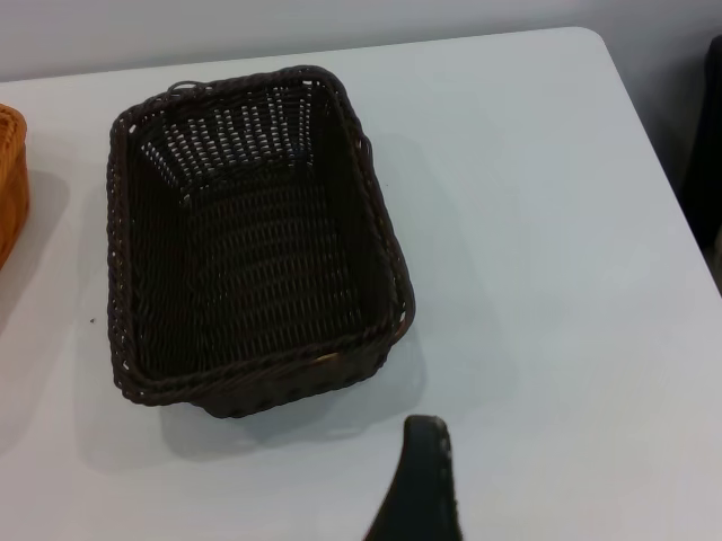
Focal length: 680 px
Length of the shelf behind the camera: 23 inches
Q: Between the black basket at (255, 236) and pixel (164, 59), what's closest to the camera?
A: The black basket at (255, 236).
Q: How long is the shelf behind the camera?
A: The shelf behind the camera is 23 inches long.
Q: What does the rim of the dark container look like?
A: It has a thick, braided look.
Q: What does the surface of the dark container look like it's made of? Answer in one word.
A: Wicker
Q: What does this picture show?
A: An empty dark woven basket sits on a white table, with part of an orange-brown object at the left edge and a dark gripper finger at the bottom.
